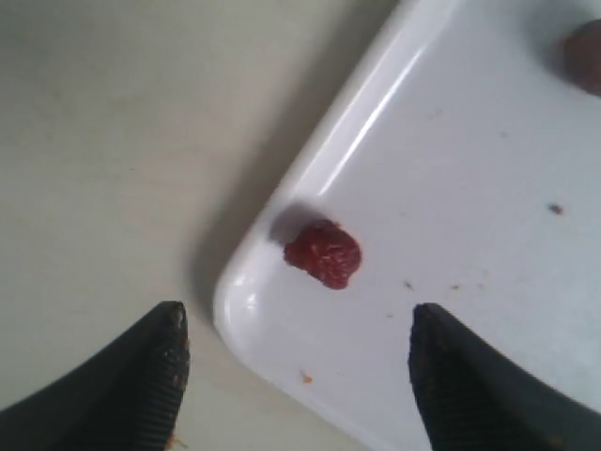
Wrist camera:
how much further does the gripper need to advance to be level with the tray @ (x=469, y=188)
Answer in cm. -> 7.3 centimetres
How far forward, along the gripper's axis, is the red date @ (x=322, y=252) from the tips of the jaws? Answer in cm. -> 5.5 centimetres
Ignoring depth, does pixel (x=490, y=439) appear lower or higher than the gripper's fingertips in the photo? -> Lower
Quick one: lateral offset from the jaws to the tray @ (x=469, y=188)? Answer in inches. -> Right: 2.7 inches
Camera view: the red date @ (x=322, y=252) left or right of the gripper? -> Right
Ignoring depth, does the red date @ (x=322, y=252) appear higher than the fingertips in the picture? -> Yes
